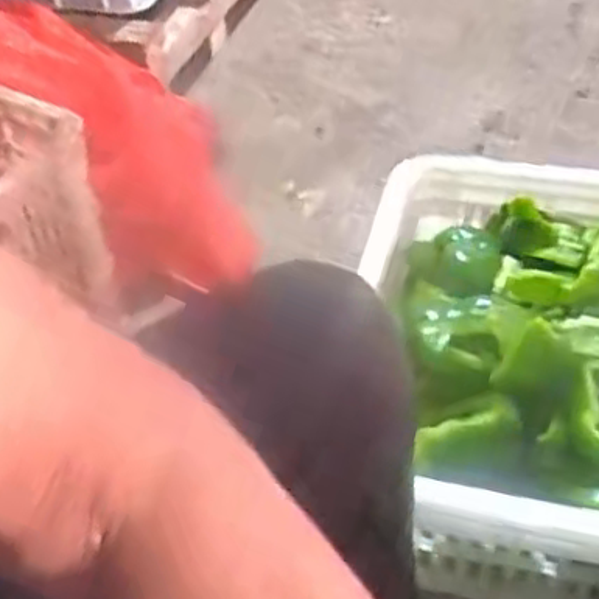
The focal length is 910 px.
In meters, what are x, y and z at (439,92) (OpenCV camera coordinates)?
(0.227, -0.335, 1.458)

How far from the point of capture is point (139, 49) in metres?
1.289

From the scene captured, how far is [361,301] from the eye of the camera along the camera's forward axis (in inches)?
19.08

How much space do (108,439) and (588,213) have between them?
60.0 cm

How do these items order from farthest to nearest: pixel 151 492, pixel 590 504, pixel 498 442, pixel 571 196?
1. pixel 571 196
2. pixel 498 442
3. pixel 590 504
4. pixel 151 492

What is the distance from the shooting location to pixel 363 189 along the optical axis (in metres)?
1.276

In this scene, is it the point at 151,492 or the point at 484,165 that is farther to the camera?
the point at 484,165

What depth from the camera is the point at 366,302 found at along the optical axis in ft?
1.589

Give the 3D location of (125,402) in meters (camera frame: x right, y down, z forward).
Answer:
(-0.051, 0.030, 0.270)

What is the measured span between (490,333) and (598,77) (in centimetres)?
89.6

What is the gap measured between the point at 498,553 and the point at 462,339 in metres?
0.149

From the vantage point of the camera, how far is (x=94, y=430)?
26.3 centimetres

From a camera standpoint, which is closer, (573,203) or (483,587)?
(483,587)

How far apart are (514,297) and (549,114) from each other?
0.805 m

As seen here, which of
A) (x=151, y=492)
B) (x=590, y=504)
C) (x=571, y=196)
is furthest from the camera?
(x=571, y=196)

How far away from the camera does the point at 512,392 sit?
64.2cm

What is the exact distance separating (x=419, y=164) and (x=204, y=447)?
0.580 metres

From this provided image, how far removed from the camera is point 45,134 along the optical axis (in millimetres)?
932

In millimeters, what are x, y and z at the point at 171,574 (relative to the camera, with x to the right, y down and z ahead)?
(-36, 78, 265)

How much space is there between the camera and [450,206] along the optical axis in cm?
82.7

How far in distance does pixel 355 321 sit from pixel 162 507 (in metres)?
0.245

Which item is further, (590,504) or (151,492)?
(590,504)

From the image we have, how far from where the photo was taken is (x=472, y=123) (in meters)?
1.405
